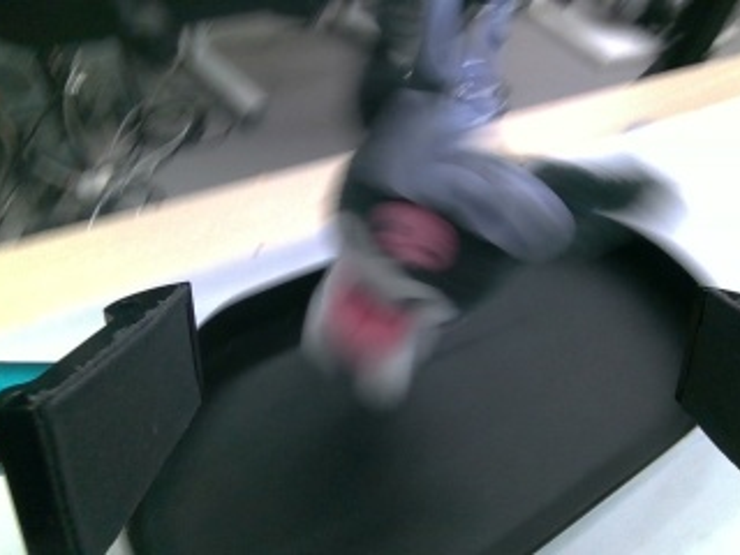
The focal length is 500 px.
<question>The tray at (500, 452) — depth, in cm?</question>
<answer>Approx. 22.7 centimetres</answer>
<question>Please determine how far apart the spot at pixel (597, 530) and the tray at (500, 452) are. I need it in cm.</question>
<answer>Approx. 5.0 centimetres</answer>
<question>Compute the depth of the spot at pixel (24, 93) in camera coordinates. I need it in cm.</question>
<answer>Approx. 110.6 centimetres</answer>
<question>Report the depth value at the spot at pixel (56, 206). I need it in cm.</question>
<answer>Approx. 119.4 centimetres</answer>
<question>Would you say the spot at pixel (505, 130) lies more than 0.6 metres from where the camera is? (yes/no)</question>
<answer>No</answer>
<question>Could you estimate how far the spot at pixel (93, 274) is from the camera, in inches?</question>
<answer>Approx. 11.9 inches</answer>
